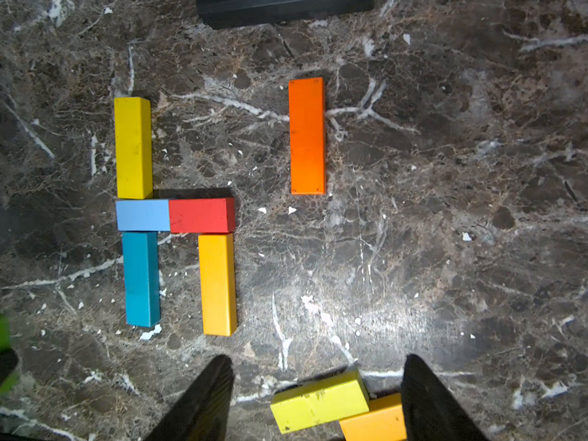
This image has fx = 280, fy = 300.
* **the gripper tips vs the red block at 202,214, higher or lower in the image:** lower
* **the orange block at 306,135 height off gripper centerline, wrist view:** 3 cm up
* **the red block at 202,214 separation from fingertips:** 20 cm
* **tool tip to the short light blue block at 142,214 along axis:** 18 cm
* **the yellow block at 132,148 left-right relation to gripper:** left
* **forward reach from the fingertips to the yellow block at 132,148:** 20 cm
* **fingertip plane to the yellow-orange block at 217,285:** 14 cm
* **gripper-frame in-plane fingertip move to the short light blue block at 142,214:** 17 cm to the left / 4 cm down
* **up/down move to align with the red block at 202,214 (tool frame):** 4 cm down
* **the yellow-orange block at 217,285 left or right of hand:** left
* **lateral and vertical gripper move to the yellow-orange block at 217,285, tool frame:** 9 cm to the left / 9 cm down
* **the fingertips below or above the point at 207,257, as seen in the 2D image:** below
